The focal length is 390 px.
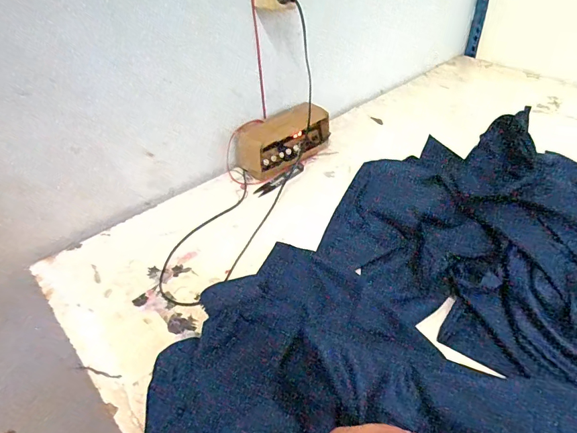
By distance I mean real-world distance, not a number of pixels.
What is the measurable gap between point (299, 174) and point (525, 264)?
40.4cm

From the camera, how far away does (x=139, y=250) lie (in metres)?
0.609

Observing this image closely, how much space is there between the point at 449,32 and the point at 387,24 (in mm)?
297

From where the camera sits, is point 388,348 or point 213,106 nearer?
point 388,348

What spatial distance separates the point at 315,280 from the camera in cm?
53.7

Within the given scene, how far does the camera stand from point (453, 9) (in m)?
1.047

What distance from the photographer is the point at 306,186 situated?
0.713 metres

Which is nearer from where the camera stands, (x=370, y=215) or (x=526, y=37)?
(x=370, y=215)

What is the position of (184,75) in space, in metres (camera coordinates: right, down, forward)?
(-0.162, -0.222, 0.634)

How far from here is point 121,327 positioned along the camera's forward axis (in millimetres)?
523

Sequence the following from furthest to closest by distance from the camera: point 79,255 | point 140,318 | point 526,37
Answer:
1. point 526,37
2. point 79,255
3. point 140,318

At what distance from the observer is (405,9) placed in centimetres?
91.8

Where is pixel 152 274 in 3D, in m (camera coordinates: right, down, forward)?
(-0.194, 0.083, 0.576)

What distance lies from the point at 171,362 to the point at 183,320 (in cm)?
7.1

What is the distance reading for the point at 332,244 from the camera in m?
0.598

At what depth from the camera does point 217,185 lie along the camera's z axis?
726mm

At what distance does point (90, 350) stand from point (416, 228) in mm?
468

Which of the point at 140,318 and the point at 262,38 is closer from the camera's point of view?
the point at 140,318

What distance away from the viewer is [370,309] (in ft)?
1.629

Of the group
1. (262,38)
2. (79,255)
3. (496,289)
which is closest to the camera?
(496,289)

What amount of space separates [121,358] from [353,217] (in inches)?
14.99

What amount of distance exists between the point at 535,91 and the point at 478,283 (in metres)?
0.702

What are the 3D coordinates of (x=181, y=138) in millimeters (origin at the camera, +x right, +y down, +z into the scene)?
(-179, -131, 677)
